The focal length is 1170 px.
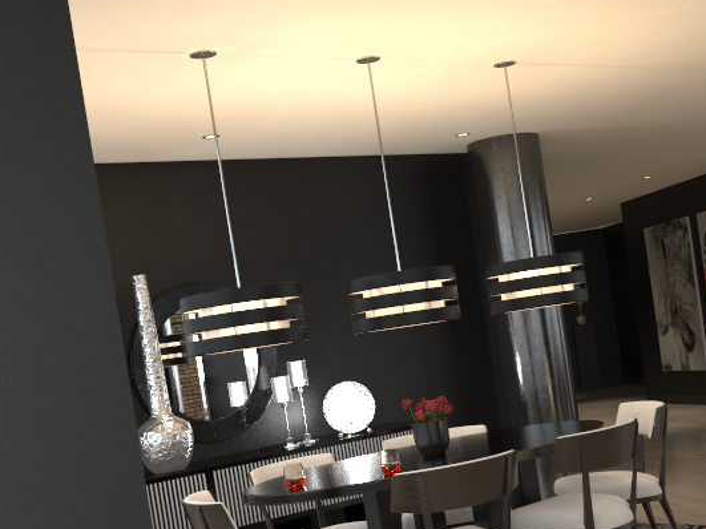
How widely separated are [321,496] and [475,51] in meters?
2.42

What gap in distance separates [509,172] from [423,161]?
0.73 meters

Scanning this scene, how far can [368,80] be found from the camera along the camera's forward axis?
636cm

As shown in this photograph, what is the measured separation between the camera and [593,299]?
2004 centimetres

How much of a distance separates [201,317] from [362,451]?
9.48 feet

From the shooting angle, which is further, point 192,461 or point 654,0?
point 192,461

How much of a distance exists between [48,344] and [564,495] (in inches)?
172

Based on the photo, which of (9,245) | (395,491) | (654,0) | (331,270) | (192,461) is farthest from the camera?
(331,270)

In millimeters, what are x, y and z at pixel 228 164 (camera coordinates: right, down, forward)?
(-840, -669, 8149)

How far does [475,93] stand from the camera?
23.3 ft

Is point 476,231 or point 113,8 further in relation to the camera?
point 476,231

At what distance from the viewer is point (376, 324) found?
558 centimetres

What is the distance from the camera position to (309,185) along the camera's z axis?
8.49 m

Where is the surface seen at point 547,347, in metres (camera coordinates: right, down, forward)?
(1.45, 0.62, 8.66)

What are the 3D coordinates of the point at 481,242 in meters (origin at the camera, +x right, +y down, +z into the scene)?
(0.98, -0.16, 8.94)

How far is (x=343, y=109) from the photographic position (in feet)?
23.1

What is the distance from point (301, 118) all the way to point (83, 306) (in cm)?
526

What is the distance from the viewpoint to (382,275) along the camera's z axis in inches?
219

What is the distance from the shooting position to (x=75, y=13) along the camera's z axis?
4.58 m

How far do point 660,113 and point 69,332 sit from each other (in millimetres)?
7496

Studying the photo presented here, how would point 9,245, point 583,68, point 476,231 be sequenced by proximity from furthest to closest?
point 476,231 → point 583,68 → point 9,245

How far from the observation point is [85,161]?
2.00 metres
